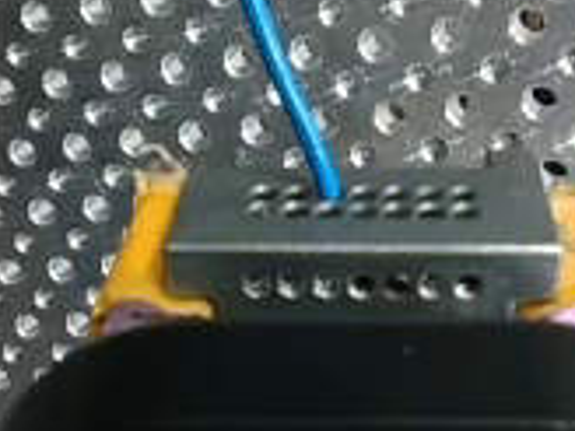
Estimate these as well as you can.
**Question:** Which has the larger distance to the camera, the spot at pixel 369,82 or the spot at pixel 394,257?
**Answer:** spot at pixel 369,82

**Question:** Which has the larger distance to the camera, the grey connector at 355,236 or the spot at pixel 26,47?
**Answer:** spot at pixel 26,47

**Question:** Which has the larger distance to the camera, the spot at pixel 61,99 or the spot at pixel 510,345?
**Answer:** spot at pixel 61,99

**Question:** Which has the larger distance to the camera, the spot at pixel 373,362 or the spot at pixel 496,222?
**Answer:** spot at pixel 496,222

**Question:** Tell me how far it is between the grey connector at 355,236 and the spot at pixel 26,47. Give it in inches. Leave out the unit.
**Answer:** 8.8

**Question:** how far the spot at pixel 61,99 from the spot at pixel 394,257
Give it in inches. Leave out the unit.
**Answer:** 8.7

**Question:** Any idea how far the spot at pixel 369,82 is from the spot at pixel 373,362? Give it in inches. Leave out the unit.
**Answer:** 7.8

